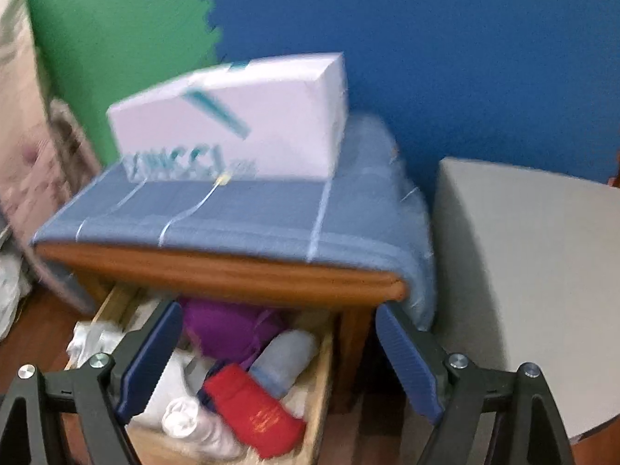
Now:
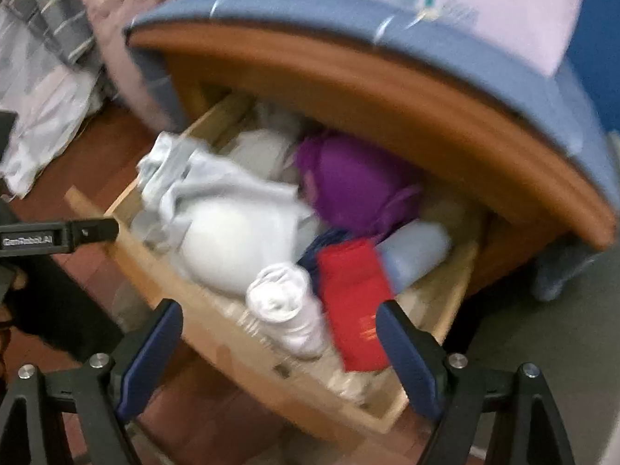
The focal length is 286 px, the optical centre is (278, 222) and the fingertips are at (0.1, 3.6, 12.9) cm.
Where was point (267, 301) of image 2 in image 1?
[177, 425]
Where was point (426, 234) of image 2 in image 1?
[290, 341]
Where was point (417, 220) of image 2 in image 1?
[283, 331]
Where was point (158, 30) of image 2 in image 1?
[51, 247]
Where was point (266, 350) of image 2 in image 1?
[188, 458]
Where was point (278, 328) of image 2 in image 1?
[191, 441]
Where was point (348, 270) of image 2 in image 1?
[223, 390]
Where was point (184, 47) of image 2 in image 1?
[71, 260]
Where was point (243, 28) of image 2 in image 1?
[96, 247]
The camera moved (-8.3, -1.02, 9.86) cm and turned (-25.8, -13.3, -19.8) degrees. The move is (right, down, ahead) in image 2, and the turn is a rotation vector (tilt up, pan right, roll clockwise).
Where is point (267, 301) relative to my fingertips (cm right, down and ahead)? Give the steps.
Match in image 1: (177, 425)
Lens distortion: too large to triangulate
Estimated depth ≈ 20.4 cm
Right of the camera ≈ -0.8 cm
Down from the camera ≈ 5.8 cm
Offset = (right, down, depth) - fingertips = (-0.8, 5.8, 20.4) - (0.1, 3.6, 12.9) = (-0.9, 2.2, 7.5) cm
Would the fingertips close on that exact spot? no
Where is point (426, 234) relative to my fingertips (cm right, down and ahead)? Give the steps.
Match in image 1: (290, 341)
Lens distortion: too large to triangulate
Estimated depth ≈ 27.1 cm
Right of the camera ≈ 15.5 cm
Down from the camera ≈ 1.3 cm
Offset = (right, down, depth) - fingertips = (15.5, 1.3, 27.1) - (0.1, 3.6, 12.9) = (15.4, -2.3, 14.2) cm
Would the fingertips close on that exact spot? no
